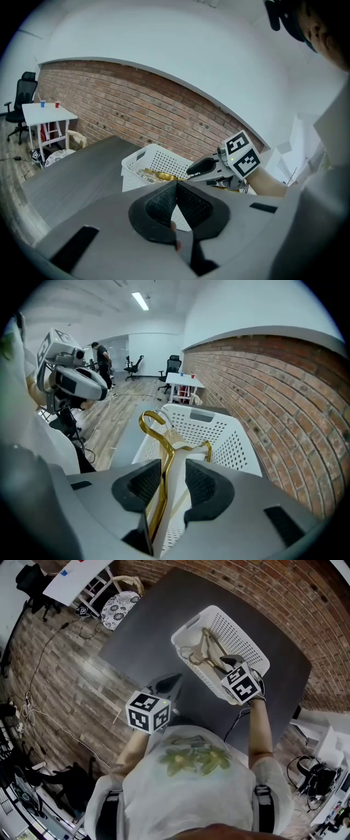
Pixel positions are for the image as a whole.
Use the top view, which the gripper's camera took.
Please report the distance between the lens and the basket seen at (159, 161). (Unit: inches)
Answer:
17.5
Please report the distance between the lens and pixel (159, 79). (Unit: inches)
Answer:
25.0
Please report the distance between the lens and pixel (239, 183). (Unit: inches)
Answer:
6.3
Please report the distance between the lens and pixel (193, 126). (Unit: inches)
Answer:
30.4
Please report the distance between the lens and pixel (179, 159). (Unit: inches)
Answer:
16.9
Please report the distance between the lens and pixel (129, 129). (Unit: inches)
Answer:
28.9
